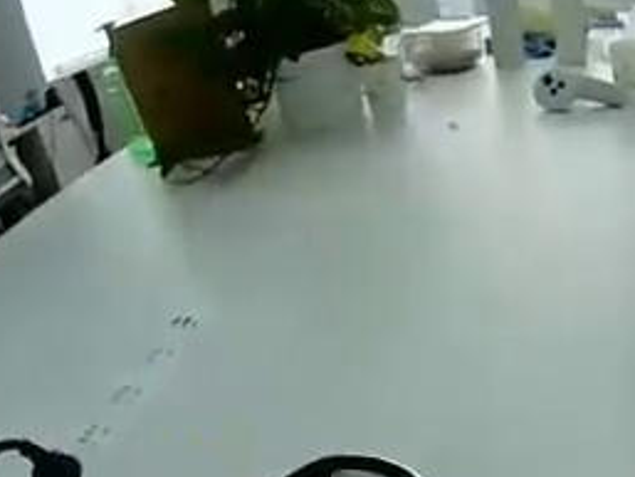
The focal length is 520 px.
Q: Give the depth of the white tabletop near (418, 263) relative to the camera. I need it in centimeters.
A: It's 42.0 centimeters away.
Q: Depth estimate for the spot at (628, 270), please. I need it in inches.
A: The camera is 13.4 inches from the spot at (628, 270).
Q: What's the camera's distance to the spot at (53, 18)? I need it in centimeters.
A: 328.1 centimeters or so.
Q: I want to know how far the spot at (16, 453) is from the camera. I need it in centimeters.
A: Around 32.7 centimeters.
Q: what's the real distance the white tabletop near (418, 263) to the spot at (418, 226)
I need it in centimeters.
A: Approximately 6.3 centimeters.
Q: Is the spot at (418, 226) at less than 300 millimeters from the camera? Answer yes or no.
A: No
